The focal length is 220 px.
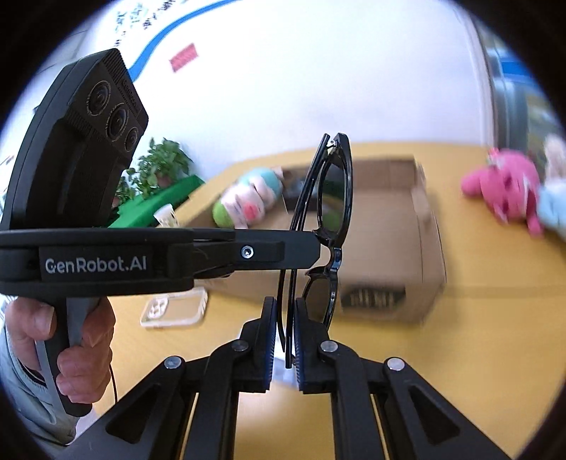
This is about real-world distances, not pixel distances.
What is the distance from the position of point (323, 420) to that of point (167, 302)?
35.0 centimetres

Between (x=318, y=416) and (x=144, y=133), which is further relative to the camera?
(x=144, y=133)

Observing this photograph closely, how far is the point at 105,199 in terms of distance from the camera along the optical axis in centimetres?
10.0

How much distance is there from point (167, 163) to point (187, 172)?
0.18 meters

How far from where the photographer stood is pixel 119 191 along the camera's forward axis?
167.5 centimetres

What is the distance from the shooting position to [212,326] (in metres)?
0.30

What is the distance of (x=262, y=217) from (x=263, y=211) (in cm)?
1.4

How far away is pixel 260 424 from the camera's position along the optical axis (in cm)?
17.4

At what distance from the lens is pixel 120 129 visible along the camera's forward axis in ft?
0.30

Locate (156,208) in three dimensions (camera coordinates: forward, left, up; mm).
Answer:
(1114, 757, 213)

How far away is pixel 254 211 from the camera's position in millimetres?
453

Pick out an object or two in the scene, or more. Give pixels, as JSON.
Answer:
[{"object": "clear phone case", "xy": [175, 311]}]

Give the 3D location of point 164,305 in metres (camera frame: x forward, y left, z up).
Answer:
(0.368, 0.235, -0.119)

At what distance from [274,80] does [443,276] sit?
101.2 cm

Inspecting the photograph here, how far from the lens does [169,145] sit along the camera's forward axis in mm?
1131

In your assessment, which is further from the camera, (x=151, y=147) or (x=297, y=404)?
(x=151, y=147)

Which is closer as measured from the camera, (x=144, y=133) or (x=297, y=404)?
(x=297, y=404)

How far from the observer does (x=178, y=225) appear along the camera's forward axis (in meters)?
0.65
